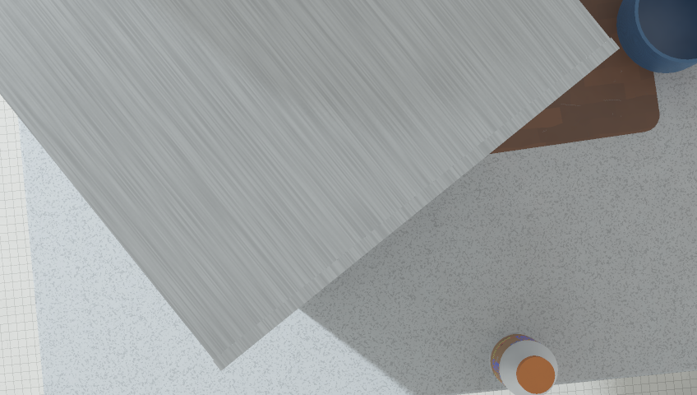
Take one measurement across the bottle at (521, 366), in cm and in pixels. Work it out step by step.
Actual size ≈ 4.5 cm
Edge pixels: (508, 388), (538, 342)
Size in the image = sqrt((538 - 508)^2 + (388 - 342)^2) = 55 px
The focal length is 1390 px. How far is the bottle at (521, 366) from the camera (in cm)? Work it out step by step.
Distance from the camera = focal length * actual size / size in the image = 1390 * 4.5 / 55 = 113.7 cm
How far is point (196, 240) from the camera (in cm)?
61.5
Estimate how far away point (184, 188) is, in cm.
61.6
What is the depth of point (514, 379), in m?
1.15
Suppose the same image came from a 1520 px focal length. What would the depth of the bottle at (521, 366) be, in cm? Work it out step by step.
Distance from the camera = focal length * actual size / size in the image = 1520 * 4.5 / 55 = 124.4 cm
